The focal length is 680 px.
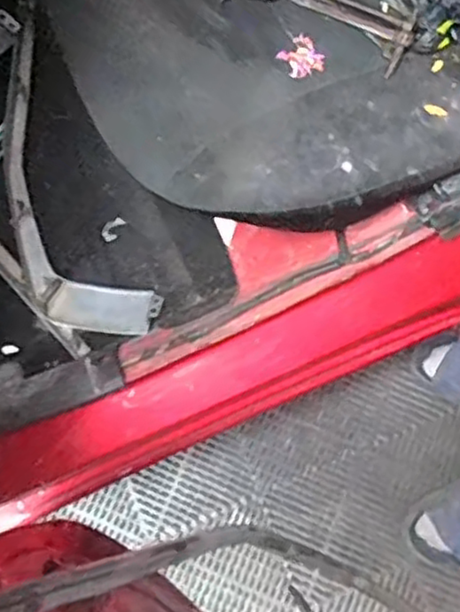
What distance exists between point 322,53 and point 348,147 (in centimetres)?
13.2

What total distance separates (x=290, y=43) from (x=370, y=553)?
885 millimetres

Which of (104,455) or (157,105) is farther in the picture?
(104,455)

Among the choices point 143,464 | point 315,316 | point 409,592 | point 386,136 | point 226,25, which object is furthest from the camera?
point 409,592

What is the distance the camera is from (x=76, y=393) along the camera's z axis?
0.93 metres

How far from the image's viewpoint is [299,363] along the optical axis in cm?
93.0

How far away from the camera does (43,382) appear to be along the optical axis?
92.3 centimetres

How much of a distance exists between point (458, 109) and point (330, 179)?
162 mm

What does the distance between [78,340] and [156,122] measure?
1.397 feet

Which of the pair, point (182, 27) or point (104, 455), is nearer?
point (182, 27)

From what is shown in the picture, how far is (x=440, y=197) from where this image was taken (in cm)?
75.7

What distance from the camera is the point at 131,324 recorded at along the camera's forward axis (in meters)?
1.01

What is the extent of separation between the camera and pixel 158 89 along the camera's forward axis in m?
0.71

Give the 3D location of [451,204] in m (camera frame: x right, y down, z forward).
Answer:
(0.249, -0.114, 0.735)

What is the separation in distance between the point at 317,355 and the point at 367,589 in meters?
0.31

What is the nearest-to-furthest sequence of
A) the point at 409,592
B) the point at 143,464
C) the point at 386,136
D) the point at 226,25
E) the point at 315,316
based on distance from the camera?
the point at 386,136, the point at 226,25, the point at 315,316, the point at 143,464, the point at 409,592

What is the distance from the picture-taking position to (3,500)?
3.138ft

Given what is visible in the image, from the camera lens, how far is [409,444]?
4.048 ft

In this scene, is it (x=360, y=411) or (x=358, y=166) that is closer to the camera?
(x=358, y=166)

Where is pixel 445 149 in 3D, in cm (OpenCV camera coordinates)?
(22.5, -16.4, 67.9)

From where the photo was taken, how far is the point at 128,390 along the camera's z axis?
0.94 meters

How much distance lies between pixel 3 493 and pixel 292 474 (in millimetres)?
500

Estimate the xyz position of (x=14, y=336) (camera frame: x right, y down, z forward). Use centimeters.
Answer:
(-31.0, 3.8, 107.0)
